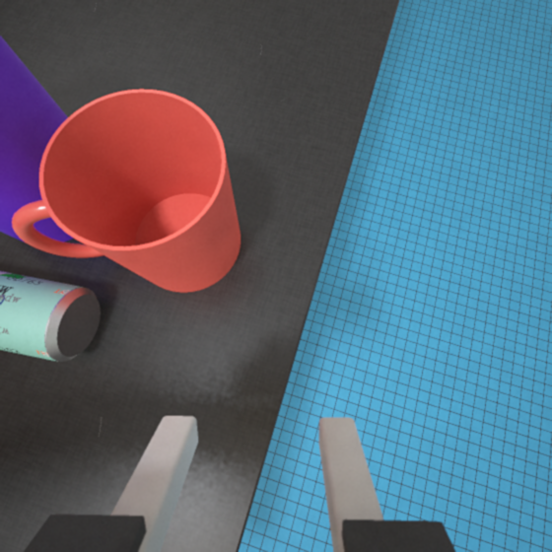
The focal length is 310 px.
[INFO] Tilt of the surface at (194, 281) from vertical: 1°
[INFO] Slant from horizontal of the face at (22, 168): 89°
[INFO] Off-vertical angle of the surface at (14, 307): 83°
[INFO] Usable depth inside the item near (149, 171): 11cm
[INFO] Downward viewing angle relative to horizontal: 75°
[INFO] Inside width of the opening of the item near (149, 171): 9cm
